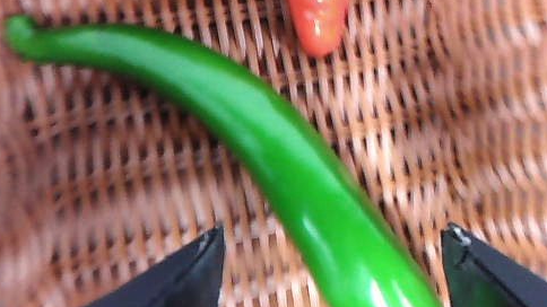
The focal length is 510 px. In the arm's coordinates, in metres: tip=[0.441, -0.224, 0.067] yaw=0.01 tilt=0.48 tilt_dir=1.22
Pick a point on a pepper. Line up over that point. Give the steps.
Pepper: pixel (294, 194)
Where the gripper would land: (330, 238)
Gap right in the picture ≈ -0.010 m
Gap up in the picture ≈ 0.012 m
Picture right, in the arm's axes = (cos(yaw), sin(yaw)) = (cos(0.01), sin(0.01)) = (1.000, 0.010)
Picture up, in the arm's axes = (-sin(yaw), cos(yaw)) = (-0.010, 1.000)
Move = gap right × picture right + gap up × picture up = -0.010 × (1.000, 0.010) + 0.012 × (-0.010, 1.000) = (-0.010, 0.012) m
New position = tip + move = (0.441, -0.224) + (-0.010, 0.012) = (0.431, -0.212) m
Length of the move = √((-0.010)² + 0.012²) = 0.016 m
Lined up before moving (within 0.02 m)? 0.016 < 0.02, so yes
